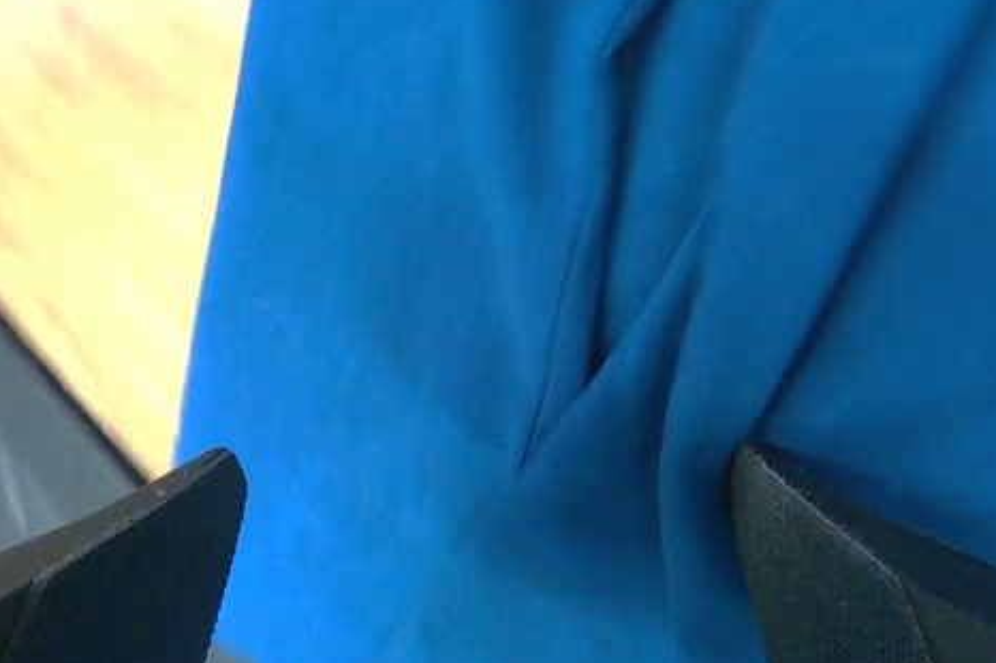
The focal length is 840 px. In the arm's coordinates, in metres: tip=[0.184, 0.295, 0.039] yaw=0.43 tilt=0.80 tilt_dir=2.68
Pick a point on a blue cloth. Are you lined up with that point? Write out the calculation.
Blue cloth: at (659, 150)
Spot straight below the gripper: (523, 437)
Offset right in the picture ≈ 0.025 m
Offset up in the picture ≈ 0.054 m
Picture right, in the arm's axes = (cos(yaw), sin(yaw)) = (cos(0.43), sin(0.43)) = (0.909, 0.417)
Picture up, in the arm's axes = (-sin(yaw), cos(yaw)) = (-0.417, 0.909)
Move = offset right · picture right + offset up · picture up = 0.025 · (0.909, 0.417) + 0.054 · (-0.417, 0.909) = (0.000, 0.060) m
Target = tip + move = (0.184, 0.295) + (0.000, 0.060) = (0.184, 0.355) m
Length of the move = √(0.000² + 0.060²) = 0.060 m
Lined up (within 0.02 m)? 0.060 ≥ 0.02, so no
